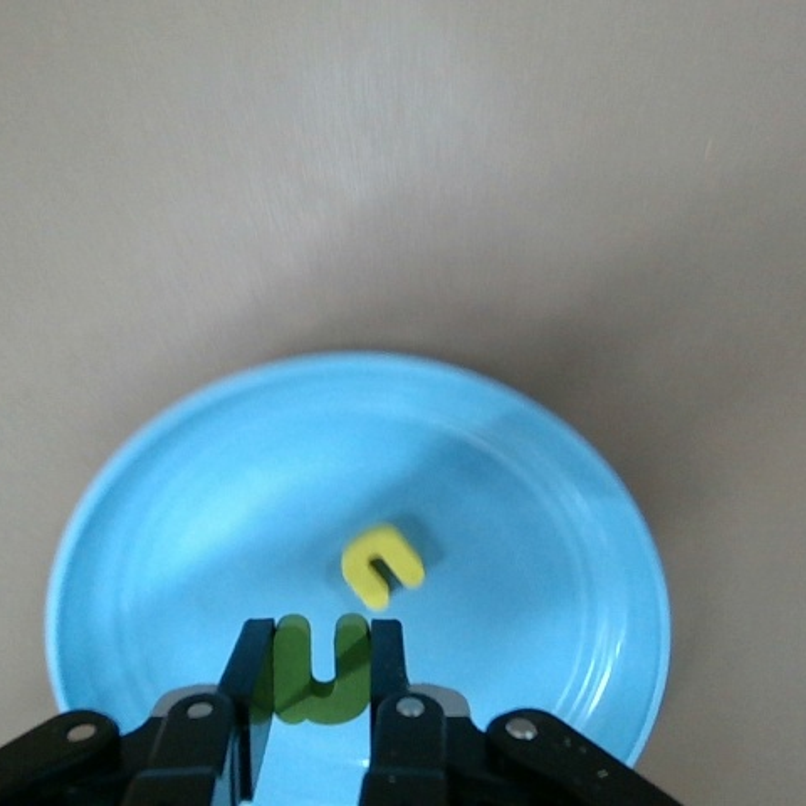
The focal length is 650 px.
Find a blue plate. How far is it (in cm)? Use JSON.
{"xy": [219, 521], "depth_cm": 21.6}
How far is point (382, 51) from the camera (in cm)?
19.1
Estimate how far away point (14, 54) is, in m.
0.192
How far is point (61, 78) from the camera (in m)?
0.193
